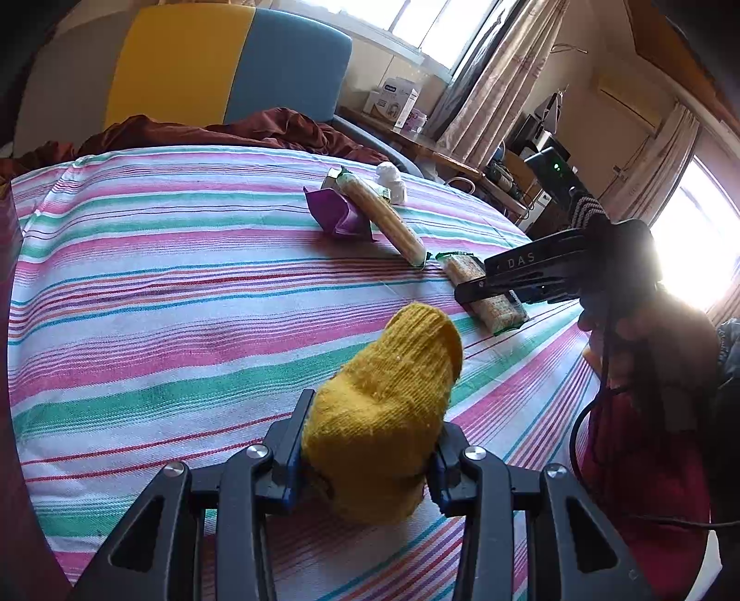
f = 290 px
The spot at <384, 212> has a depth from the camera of 21.9 centimeters.
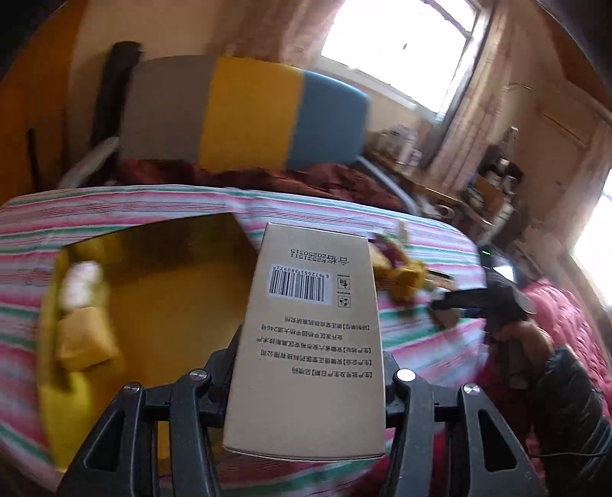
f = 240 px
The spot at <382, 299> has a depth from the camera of 37.2 centimeters.
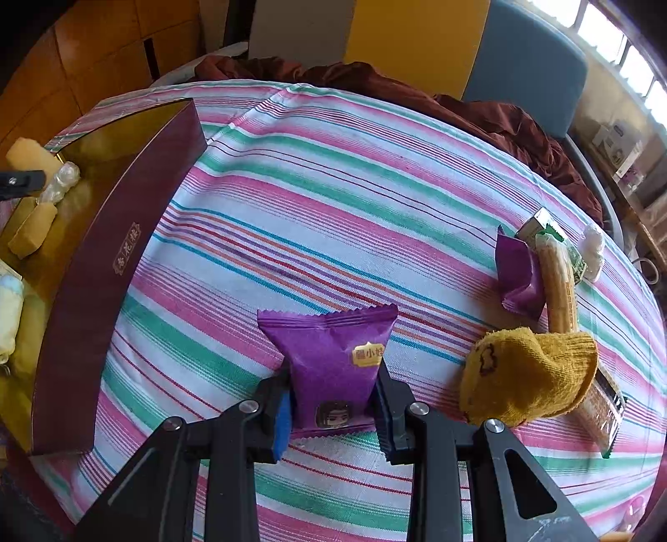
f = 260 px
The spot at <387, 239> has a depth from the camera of 16.2 centimeters.
